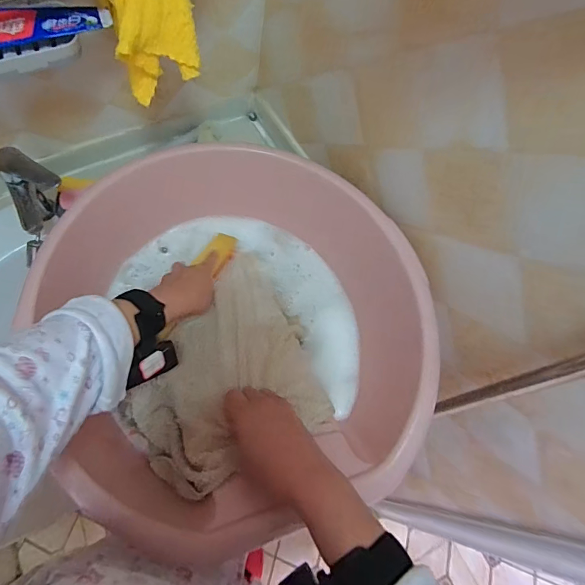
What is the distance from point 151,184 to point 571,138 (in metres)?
0.466

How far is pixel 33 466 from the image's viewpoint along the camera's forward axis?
280 millimetres

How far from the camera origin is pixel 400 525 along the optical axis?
1.301 metres

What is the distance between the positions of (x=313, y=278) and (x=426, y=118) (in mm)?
277

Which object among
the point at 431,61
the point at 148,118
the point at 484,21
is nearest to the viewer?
the point at 484,21

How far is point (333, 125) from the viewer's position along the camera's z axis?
619 mm

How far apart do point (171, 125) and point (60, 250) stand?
40.6 centimetres

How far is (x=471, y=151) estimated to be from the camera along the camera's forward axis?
0.431 meters

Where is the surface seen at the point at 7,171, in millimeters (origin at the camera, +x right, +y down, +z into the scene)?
(-419, -177, 522)

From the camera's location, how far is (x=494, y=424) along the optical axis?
0.639 m

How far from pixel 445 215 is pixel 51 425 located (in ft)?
1.456

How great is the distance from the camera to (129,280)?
597mm

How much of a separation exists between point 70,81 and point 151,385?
47.3 centimetres

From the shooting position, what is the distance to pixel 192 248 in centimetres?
63.3

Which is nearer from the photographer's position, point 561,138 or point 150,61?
point 561,138

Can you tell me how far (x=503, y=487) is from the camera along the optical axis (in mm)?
693

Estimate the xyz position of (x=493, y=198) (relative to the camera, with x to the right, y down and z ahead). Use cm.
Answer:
(19.0, -9.8, 43.7)

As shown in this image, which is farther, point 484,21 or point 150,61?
point 150,61

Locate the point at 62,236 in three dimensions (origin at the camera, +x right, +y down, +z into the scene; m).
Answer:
(-0.285, -0.069, 0.463)

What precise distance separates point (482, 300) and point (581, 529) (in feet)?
0.917

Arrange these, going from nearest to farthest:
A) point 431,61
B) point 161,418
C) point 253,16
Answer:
point 431,61 → point 161,418 → point 253,16

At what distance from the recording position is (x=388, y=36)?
0.448 metres

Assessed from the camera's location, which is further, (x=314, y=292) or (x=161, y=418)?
(x=314, y=292)
